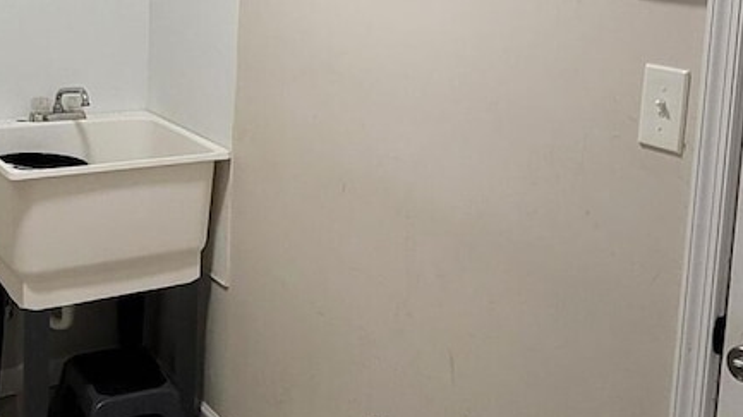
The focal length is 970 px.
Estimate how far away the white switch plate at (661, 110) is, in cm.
140.3
